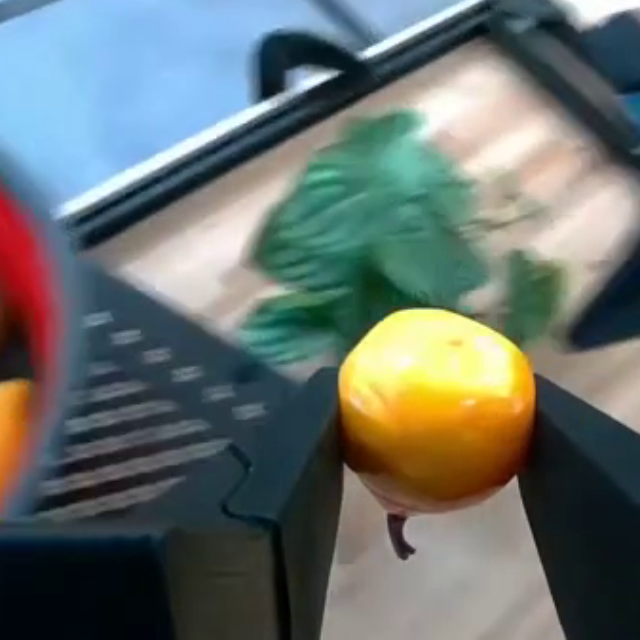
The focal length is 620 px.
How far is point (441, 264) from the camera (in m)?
0.32
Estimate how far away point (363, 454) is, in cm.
8.7
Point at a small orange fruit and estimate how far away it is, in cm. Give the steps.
Position in the image: (437, 403)
Opposite edges: (371, 329), (491, 495)
Span in the image = √((491 - 371)² + (495 - 329)²) = 205 px
Actual span ≈ 3.0 cm
Depth = focal length × actual span / span in the image = 620 × 3.0 / 205 = 9.1 cm
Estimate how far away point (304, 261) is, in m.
0.33
